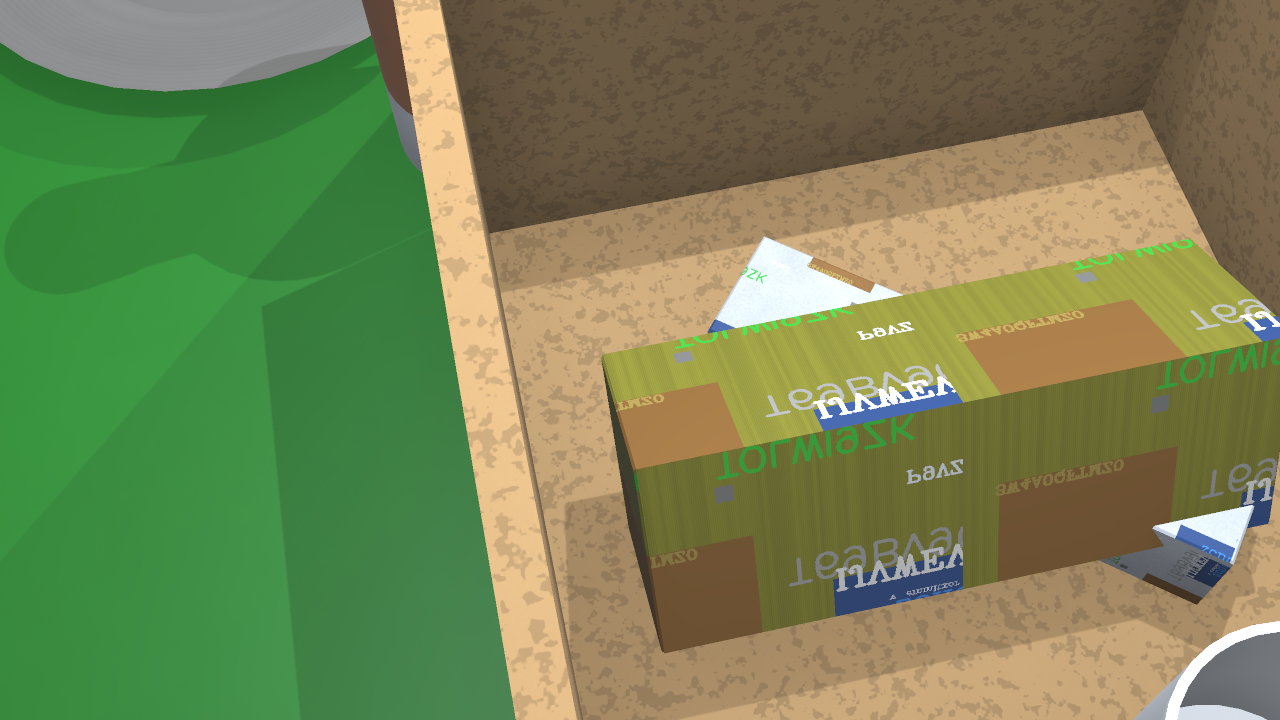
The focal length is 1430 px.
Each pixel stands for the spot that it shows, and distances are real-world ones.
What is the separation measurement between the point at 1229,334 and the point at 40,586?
0.406 m

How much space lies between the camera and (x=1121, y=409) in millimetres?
431

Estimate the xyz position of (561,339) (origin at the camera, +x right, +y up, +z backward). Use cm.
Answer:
(-3.0, 0.8, -54.4)

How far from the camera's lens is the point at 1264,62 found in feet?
1.620

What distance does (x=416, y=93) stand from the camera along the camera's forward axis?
39.0 centimetres

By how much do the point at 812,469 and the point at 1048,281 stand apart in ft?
0.368

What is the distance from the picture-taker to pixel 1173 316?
0.444m

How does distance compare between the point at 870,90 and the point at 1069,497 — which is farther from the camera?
the point at 870,90

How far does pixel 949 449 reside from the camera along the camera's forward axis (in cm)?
42.8

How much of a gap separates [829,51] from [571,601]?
0.713 feet

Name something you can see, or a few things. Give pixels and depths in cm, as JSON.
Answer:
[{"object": "box", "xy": [941, 439], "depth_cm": 42.5}]

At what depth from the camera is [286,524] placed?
513 mm

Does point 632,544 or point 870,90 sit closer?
point 632,544

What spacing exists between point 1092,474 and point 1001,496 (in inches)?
1.16

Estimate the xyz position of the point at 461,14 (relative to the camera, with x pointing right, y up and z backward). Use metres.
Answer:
(-0.058, 0.112, -0.462)

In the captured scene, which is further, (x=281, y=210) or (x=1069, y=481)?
(x=281, y=210)

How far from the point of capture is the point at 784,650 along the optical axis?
0.482 m

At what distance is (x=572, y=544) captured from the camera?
50.3 cm
